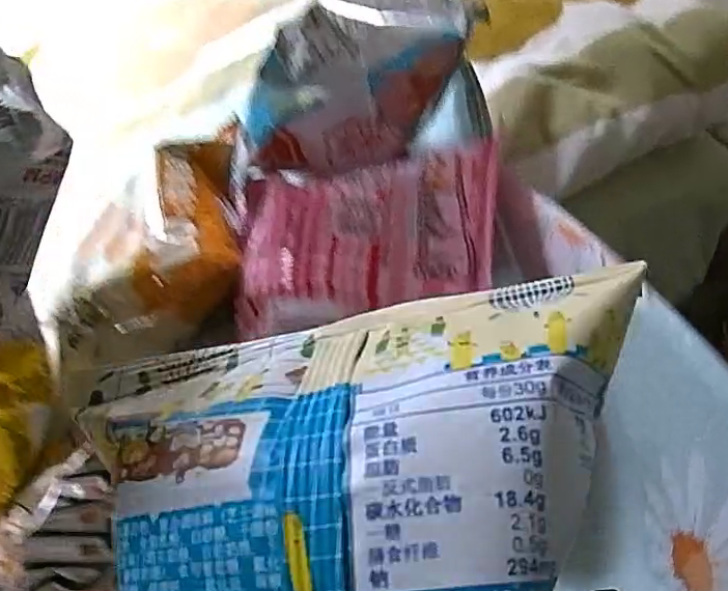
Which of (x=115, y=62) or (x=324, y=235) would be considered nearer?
(x=324, y=235)

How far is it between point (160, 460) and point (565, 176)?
1.578ft

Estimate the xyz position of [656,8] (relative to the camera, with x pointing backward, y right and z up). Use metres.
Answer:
(-0.493, 0.254, 0.272)

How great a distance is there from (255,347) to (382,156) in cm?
15.7

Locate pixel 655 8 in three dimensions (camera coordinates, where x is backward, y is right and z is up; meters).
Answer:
(-0.493, 0.253, 0.272)

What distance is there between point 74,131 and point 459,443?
35.43 inches

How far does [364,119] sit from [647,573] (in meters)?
0.189

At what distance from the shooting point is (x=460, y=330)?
0.313ft

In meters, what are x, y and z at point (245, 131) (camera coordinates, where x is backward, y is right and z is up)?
(-0.245, -0.046, 0.066)

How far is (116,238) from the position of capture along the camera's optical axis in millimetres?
232

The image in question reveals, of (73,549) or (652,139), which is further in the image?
(652,139)

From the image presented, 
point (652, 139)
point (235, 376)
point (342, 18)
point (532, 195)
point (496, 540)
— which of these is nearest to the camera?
point (496, 540)

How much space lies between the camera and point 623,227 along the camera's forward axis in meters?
0.557

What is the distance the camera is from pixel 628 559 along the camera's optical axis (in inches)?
6.06

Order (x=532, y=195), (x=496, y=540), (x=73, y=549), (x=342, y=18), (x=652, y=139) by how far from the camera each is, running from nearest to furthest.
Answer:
(x=496, y=540) < (x=73, y=549) < (x=532, y=195) < (x=342, y=18) < (x=652, y=139)

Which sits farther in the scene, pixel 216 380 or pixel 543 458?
pixel 216 380

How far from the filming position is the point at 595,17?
0.512 meters

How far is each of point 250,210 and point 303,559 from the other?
0.528 ft

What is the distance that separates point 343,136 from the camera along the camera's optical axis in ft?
0.817

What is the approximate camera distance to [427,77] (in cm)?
22.4

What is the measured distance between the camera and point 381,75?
23.2cm

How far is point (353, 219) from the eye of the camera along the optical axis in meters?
0.196
